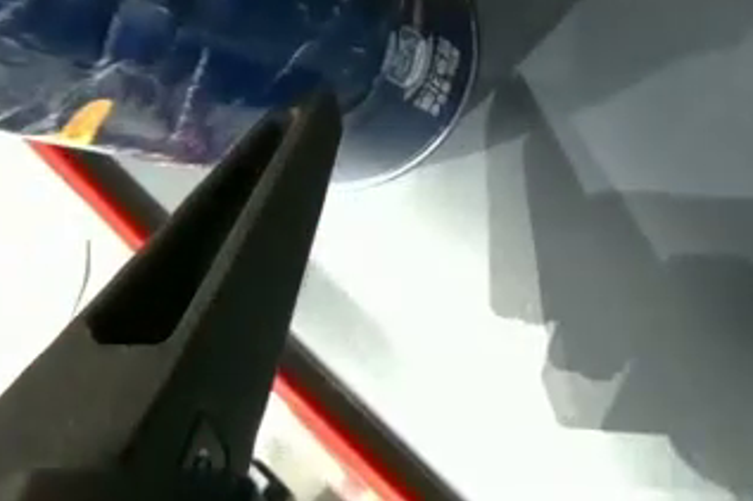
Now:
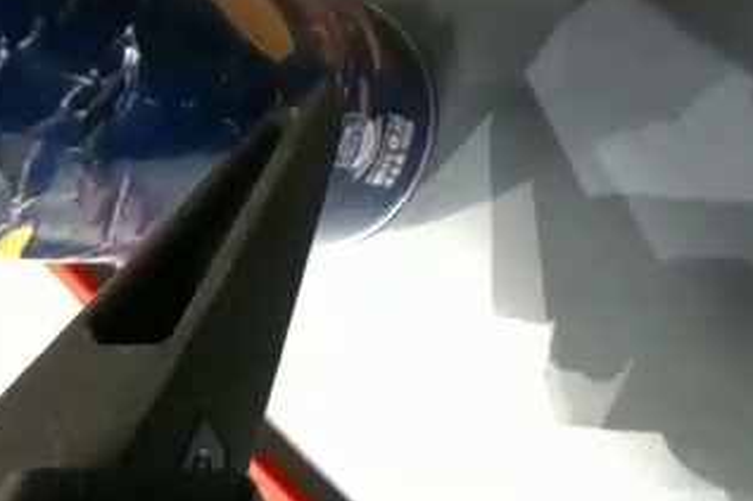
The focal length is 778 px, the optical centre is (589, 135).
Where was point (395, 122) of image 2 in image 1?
[444, 46]
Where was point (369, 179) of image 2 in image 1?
[417, 102]
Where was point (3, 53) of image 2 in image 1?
out of view
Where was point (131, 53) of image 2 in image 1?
out of view
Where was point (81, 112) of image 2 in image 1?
out of view
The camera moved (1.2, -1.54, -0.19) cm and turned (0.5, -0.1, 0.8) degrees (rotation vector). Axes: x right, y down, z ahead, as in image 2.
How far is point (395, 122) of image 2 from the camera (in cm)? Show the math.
Match in image 1: (444, 46)
Lens distortion: small
Without the rotation = (444, 46) rotated by (-0.5, 0.1, -0.8) degrees = (444, 55)
Disparity in y = 55 - 122 = -67 px
Pixels from centre = 55 - 135 = -80 px
Depth = (focal length · move down - pixels from centre · move ahead) / disparity = (778 · (-1.54) - (-80) · (-0.19)) / (-67) = (-1198.12 - 15.2) / (-67) = -1213.32 / (-67) = 18.1 cm
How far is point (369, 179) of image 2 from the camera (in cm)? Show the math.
Match in image 1: (417, 102)
Lens distortion: small
Without the rotation = (417, 102) rotated by (-0.5, 0.1, -0.8) degrees = (418, 111)
Disparity in y = 111 - 179 = -68 px
Pixels from centre = 111 - 135 = -24 px
Depth = (focal length · move down - pixels from centre · move ahead) / disparity = (778 · (-1.54) - (-24) · (-0.19)) / (-68) = (-1198.12 - 4.56) / (-68) = -1202.68 / (-68) = 17.7 cm
